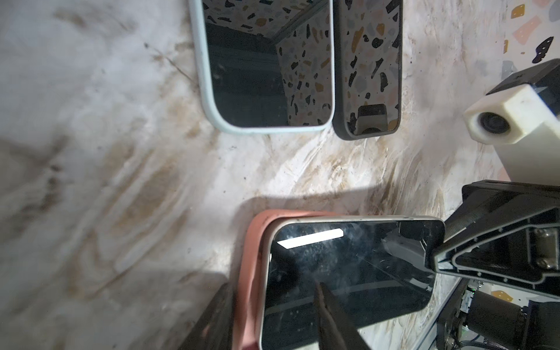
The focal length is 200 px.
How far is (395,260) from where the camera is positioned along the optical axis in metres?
0.14

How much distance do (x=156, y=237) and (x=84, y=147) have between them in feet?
0.12

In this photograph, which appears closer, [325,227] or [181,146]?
[181,146]

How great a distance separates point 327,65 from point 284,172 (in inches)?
2.39

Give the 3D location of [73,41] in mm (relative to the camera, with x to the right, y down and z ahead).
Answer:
(-63, -41, 61)

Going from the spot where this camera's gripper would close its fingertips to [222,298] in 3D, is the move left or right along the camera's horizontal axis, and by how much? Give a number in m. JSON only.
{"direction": "left", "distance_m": 0.021}

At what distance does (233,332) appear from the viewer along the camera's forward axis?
95mm

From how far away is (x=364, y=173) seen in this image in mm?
155

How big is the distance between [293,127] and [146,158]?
0.07 m

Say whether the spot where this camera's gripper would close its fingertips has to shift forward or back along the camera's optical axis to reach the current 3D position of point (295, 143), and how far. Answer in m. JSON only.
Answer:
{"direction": "forward", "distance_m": 0.020}

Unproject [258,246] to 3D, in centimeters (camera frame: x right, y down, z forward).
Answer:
(-0.8, 2.8, 9.5)

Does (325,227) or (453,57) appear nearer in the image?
(325,227)

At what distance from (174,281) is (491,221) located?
0.675 feet

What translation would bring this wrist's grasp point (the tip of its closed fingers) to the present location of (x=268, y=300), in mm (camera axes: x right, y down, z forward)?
(-3, 3, 4)

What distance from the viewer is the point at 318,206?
128 millimetres

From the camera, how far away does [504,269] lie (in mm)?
145

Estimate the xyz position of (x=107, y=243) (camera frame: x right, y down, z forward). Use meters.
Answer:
(-0.060, 0.019, 0.070)

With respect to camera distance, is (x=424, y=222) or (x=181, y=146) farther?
(x=424, y=222)

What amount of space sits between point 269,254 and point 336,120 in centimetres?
8.7

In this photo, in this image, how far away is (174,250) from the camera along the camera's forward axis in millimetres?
82

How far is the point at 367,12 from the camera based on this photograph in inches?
4.94

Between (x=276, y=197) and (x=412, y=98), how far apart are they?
178 mm

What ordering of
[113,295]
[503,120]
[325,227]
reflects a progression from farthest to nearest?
[503,120]
[325,227]
[113,295]

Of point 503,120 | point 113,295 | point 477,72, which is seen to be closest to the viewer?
point 113,295

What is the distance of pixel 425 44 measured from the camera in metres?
0.20

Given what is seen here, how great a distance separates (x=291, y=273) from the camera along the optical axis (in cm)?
10.3

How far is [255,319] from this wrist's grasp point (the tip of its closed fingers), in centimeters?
1.5
